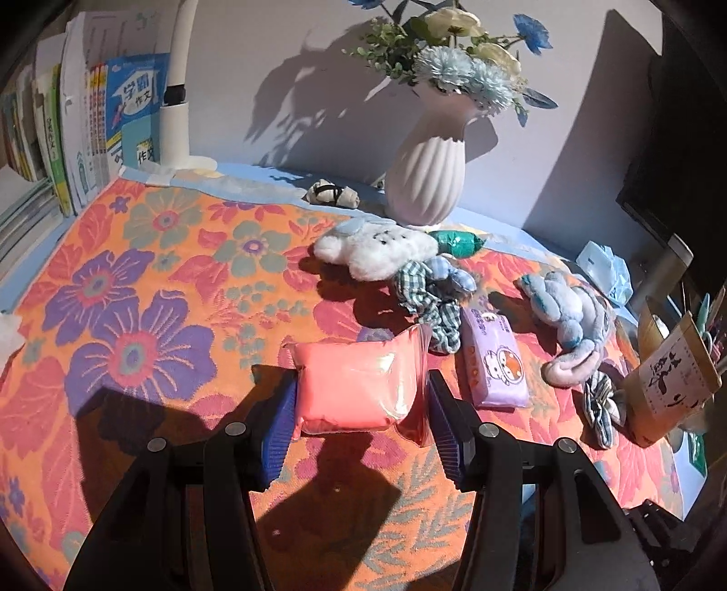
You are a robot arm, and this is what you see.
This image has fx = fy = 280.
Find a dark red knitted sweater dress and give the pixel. Dark red knitted sweater dress not visible
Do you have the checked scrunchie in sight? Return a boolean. True
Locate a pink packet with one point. (359,387)
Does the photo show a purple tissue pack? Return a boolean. True
